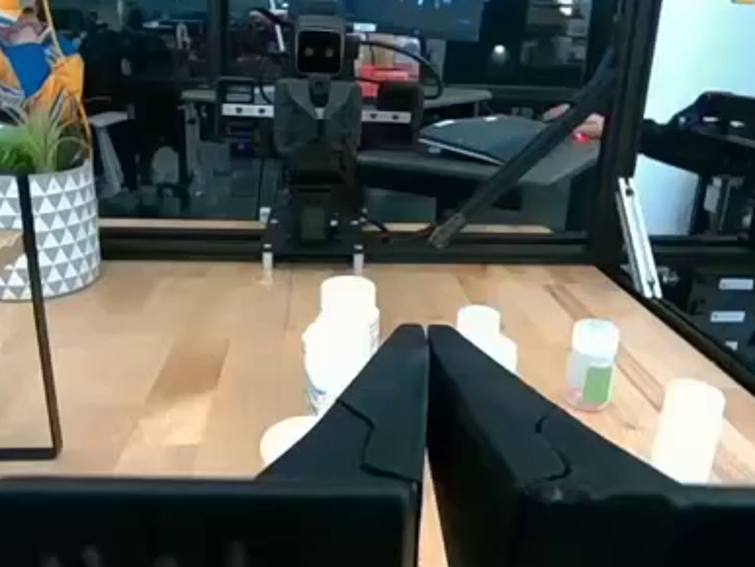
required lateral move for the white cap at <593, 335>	right
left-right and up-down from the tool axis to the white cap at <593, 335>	right by 153 mm / down by 164 mm
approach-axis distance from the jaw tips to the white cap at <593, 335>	313 mm
